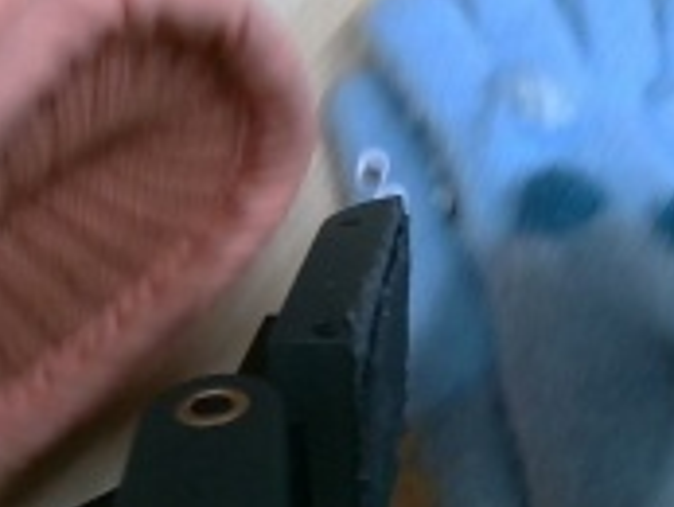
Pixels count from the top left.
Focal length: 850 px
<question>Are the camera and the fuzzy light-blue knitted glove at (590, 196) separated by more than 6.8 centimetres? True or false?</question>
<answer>true</answer>
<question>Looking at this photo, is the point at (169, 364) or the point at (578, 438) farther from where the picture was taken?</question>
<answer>the point at (169, 364)</answer>
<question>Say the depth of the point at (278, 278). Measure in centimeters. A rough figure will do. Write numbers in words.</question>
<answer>fourteen centimetres</answer>
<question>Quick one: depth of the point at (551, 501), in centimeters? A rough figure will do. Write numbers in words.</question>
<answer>ten centimetres</answer>
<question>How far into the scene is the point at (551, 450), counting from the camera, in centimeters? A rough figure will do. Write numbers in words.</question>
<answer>ten centimetres</answer>
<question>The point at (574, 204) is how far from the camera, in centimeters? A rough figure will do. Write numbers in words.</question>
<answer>twelve centimetres</answer>
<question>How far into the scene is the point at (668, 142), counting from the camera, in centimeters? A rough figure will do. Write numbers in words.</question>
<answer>thirteen centimetres</answer>
